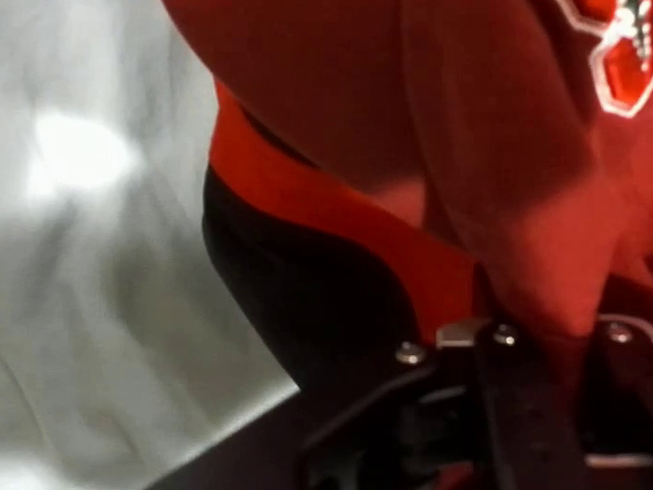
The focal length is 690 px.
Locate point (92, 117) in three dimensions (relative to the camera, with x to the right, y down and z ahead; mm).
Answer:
(-88, -49, 275)

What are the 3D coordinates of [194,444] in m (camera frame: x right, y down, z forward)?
(-0.055, 0.085, 0.303)

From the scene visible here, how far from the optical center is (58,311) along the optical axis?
0.29m

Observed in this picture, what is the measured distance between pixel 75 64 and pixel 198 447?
16.2cm

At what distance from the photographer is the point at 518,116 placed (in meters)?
0.13

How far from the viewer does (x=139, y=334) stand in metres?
0.29

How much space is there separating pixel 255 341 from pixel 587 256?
0.615ft

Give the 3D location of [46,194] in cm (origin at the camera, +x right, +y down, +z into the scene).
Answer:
(-10.6, -2.0, 27.9)

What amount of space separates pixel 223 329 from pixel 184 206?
5.4 centimetres

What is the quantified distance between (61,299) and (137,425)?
0.200 ft

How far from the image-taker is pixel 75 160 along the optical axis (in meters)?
0.28

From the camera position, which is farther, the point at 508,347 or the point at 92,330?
the point at 92,330

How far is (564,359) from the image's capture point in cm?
13.2

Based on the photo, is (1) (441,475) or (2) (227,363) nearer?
(1) (441,475)

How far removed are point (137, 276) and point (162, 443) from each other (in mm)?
73

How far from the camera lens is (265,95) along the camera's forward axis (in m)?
0.14

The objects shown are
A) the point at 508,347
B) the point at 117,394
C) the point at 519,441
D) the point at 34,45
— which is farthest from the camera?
the point at 117,394

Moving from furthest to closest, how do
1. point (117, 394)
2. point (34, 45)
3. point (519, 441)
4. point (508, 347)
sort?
point (117, 394), point (34, 45), point (508, 347), point (519, 441)

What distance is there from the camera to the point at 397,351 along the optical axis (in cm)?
12.0

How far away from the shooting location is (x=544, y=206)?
0.13 m

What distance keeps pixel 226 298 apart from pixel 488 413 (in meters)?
0.20

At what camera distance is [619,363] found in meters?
0.12

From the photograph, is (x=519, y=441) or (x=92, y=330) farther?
(x=92, y=330)
